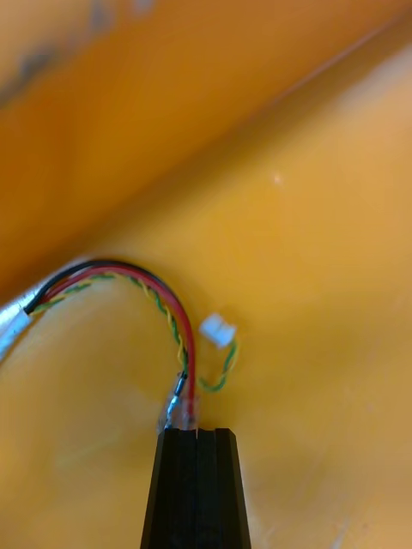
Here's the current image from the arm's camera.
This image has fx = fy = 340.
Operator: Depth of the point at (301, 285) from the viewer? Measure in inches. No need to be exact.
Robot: 4
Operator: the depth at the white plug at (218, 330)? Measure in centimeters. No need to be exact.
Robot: 10
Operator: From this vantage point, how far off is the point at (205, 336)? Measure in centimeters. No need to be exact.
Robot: 10
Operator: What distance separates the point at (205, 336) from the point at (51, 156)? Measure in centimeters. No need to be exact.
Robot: 7
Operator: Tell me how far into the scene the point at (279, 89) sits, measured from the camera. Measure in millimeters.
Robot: 85
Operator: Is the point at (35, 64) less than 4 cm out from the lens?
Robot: Nope
